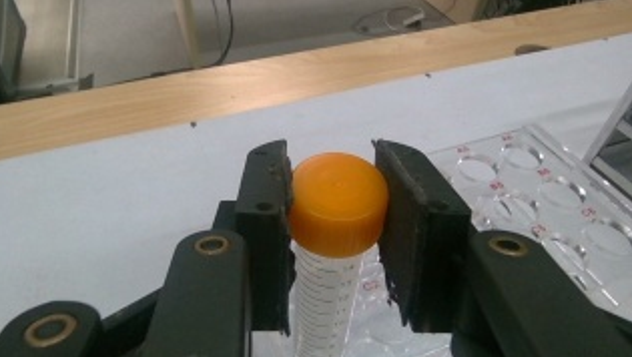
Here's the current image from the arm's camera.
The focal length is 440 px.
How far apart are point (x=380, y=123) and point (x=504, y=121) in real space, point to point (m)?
0.09 m
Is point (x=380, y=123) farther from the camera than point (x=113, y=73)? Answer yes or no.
No
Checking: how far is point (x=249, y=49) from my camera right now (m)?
1.70 m
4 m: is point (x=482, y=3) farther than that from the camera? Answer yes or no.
No
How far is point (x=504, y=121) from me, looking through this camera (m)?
0.33 m
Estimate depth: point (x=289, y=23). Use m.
1.87 m
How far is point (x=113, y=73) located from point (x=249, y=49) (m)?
0.53 m
